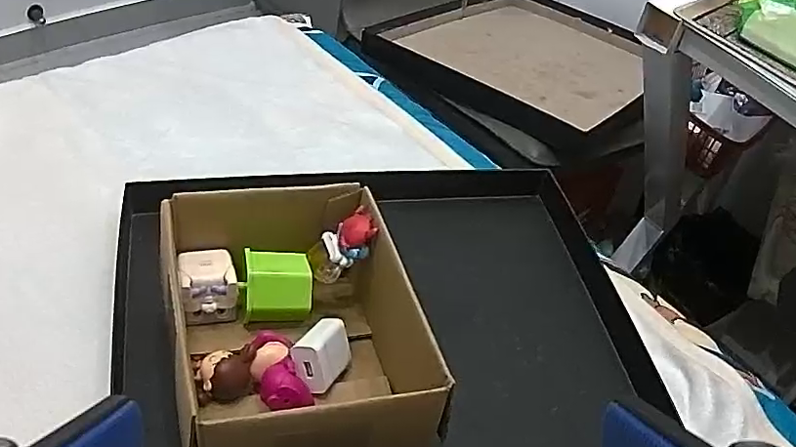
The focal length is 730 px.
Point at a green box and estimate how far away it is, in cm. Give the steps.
Position in the image: (275, 290)
Edges: (276, 321), (279, 252)
Size in pixels = √((279 − 276)² + (321 − 252)²) = 69 px
Physical size ≈ 5.2 cm
Depth = focal length × physical size ÷ size in pixels = 730 × 5.2 ÷ 69 = 55.0 cm
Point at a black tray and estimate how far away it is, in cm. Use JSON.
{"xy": [536, 335], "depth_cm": 60.9}
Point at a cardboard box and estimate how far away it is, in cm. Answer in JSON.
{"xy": [379, 423], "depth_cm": 42.0}
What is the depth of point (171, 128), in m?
0.76
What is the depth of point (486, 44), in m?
1.08
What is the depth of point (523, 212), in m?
0.72
